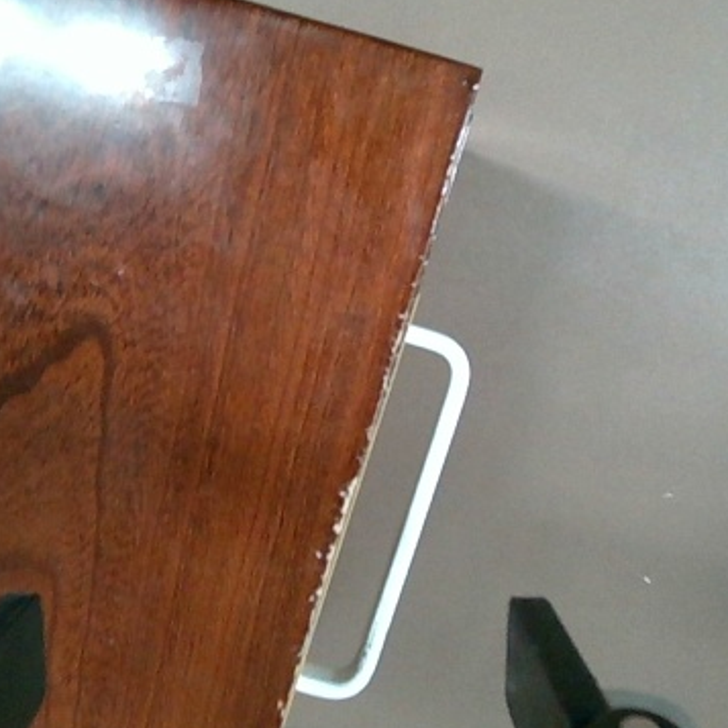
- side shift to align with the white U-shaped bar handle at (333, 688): 0.014 metres right
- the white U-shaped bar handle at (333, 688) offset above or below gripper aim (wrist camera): 0.103 metres down
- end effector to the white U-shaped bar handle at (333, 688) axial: 0.166 metres
